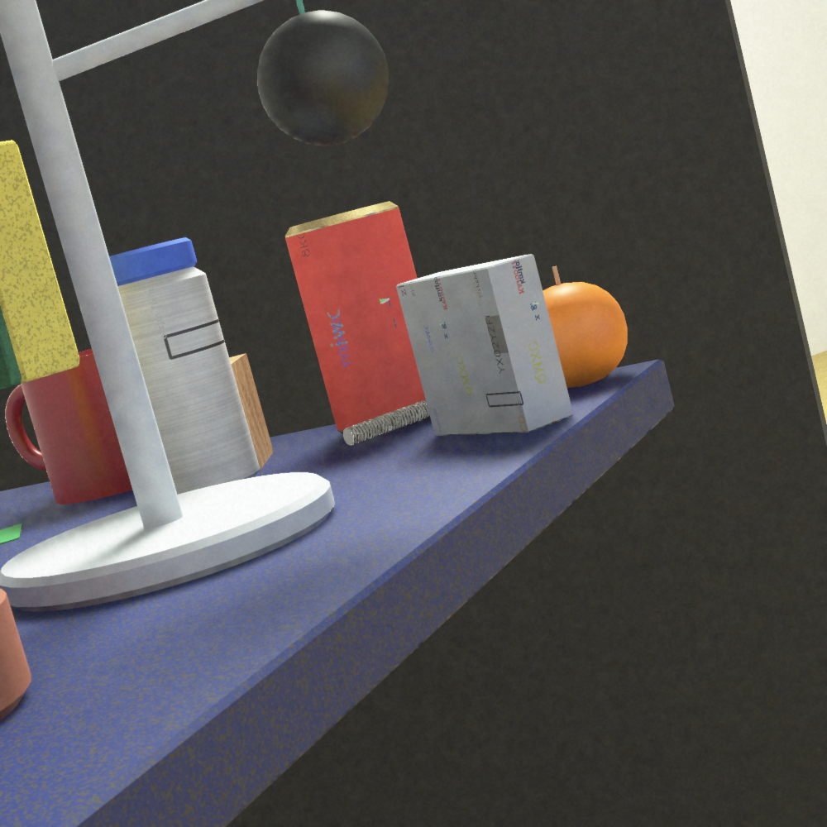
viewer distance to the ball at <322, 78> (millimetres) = 617
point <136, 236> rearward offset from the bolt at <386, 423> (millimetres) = 565
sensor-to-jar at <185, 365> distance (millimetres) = 734
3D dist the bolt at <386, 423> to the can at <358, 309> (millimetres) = 66
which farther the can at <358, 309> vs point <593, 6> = point <593, 6>
